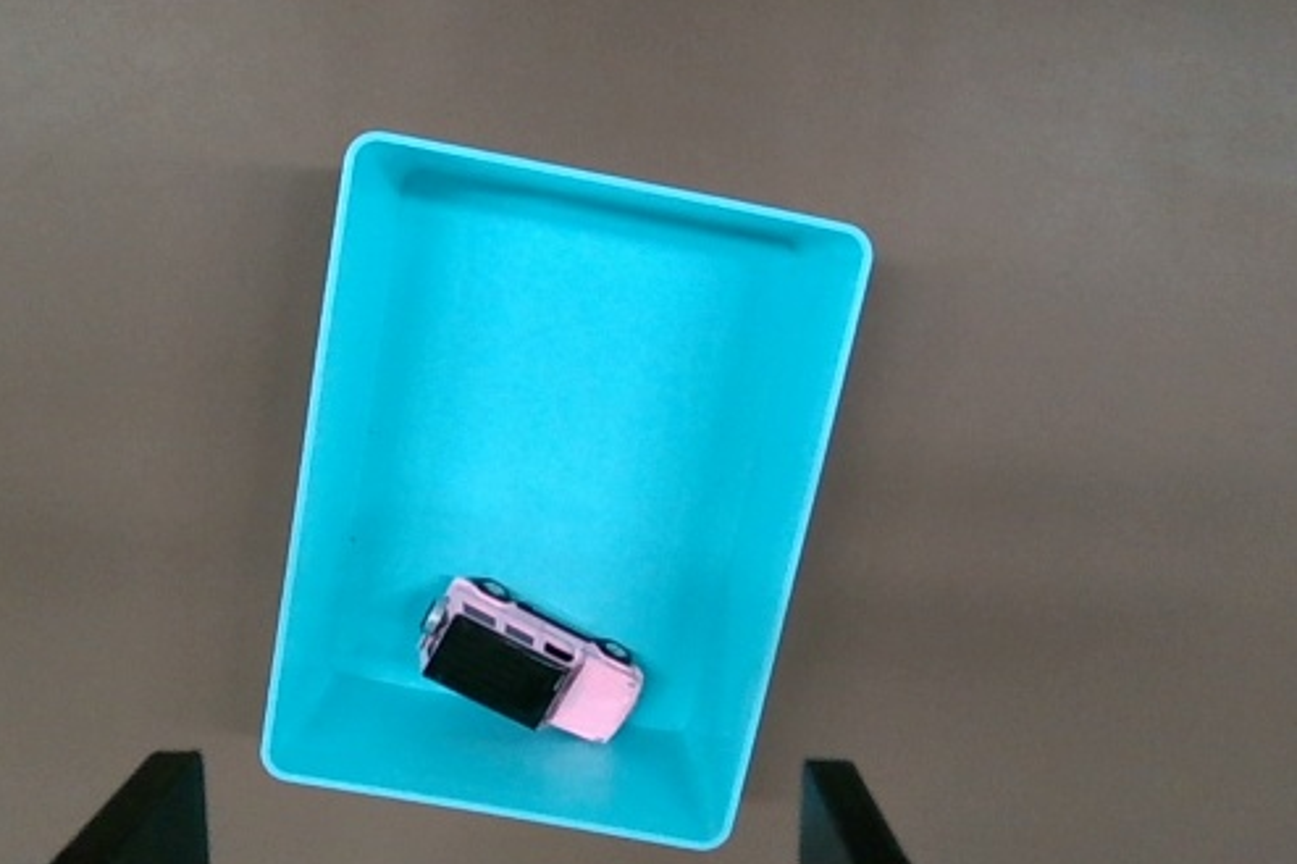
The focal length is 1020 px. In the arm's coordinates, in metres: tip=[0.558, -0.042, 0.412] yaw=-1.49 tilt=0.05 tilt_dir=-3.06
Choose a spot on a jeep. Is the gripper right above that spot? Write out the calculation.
Jeep: pixel (529, 665)
Going straight down, the gripper lands at: (551, 398)
Offset right in the image ≈ -0.013 m
Offset up in the image ≈ -0.135 m
Image right, in the arm's axes = (cos(yaw), sin(yaw)) = (cos(-1.49), sin(-1.49)) = (0.081, -0.997)
Image up, in the arm's axes = (-sin(yaw), cos(yaw)) = (0.997, 0.081)
Move = offset right × image right + offset up × image up = -0.013 × (0.081, -0.997) + (-0.135) × (0.997, 0.081) = (-0.136, 0.002) m
Goal = tip + move = (0.558, -0.042) + (-0.136, 0.002) = (0.422, -0.040) m
Length of the move = √((-0.136)² + 0.002²) = 0.136 m
Lined up (within 0.02 m)? 0.136 ≥ 0.02, so no
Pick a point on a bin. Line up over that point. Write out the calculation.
Bin: pixel (718, 539)
Going straight down, the gripper lands at: (551, 398)
Offset right in the image ≈ 0.091 m
Offset up in the image ≈ -0.080 m
Image right, in the arm's axes = (cos(yaw), sin(yaw)) = (cos(-1.49), sin(-1.49)) = (0.081, -0.997)
Image up, in the arm's axes = (-sin(yaw), cos(yaw)) = (0.997, 0.081)
Move = offset right × image right + offset up × image up = 0.091 × (0.081, -0.997) + (-0.080) × (0.997, 0.081) = (-0.072, -0.097) m
Goal = tip + move = (0.558, -0.042) + (-0.072, -0.097) = (0.486, -0.139) m
Length of the move = √((-0.072)² + (-0.097)²) = 0.121 m
Already lined up (within 0.02 m)? 0.121 ≥ 0.02, so no
